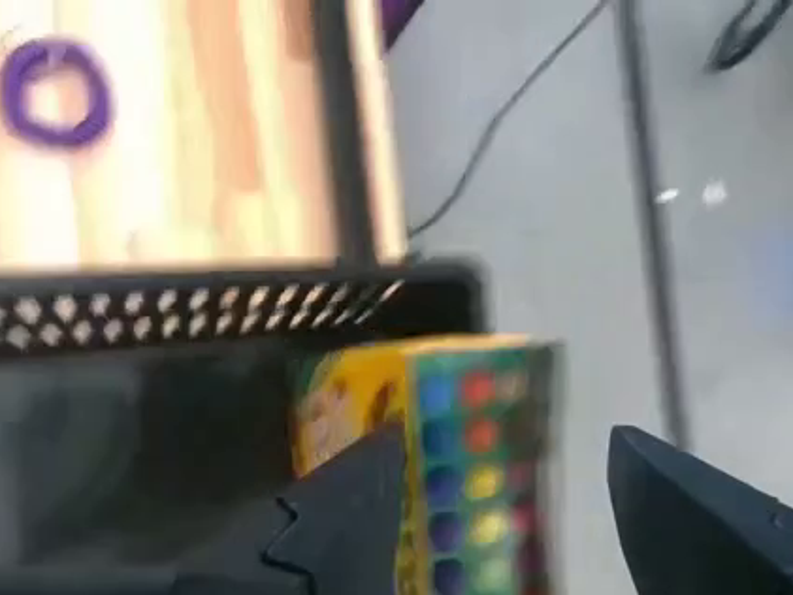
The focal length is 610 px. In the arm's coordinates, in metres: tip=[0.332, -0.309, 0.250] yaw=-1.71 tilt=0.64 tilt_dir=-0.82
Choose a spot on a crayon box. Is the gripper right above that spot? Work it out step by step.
Crayon box: pixel (436, 499)
Going straight down, the gripper lands at: (518, 445)
Offset right in the image ≈ -0.015 m
Offset up in the image ≈ -0.009 m
Image right, in the arm's axes = (cos(yaw), sin(yaw)) = (cos(-1.71), sin(-1.71)) = (-0.139, -0.990)
Image up, in the arm's axes = (-sin(yaw), cos(yaw)) = (0.990, -0.139)
Move = offset right × image right + offset up × image up = -0.015 × (-0.139, -0.990) + (-0.009) × (0.990, -0.139) = (-0.007, 0.016) m
Goal = tip + move = (0.332, -0.309) + (-0.007, 0.016) = (0.325, -0.293) m
Distance to move = √((-0.007)² + 0.016²) = 0.017 m
Lined up (within 0.02 m)? 0.017 < 0.02, so yes
